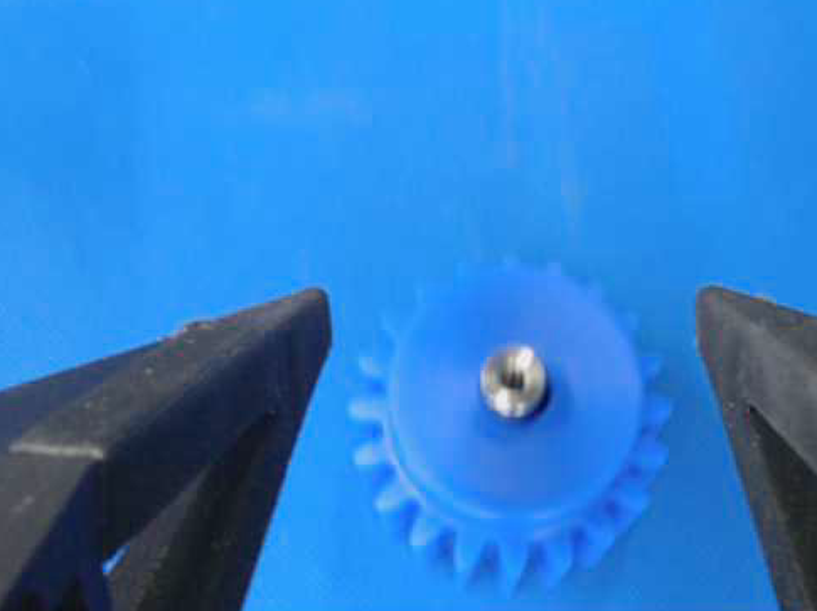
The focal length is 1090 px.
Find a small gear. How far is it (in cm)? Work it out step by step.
Location: (509, 413)
Opposite edges: (404, 531), (622, 325)
Span in pixels = sqrt((622 - 404)**2 + (531 - 325)**2) = 300 px
True span ~ 6.1 cm
Distance from the camera = focal length * true span / span in pixels = 1090 * 6.1 / 300 = 22.2 cm
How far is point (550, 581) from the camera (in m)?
0.237
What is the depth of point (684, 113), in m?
0.287
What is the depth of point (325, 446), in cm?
24.9
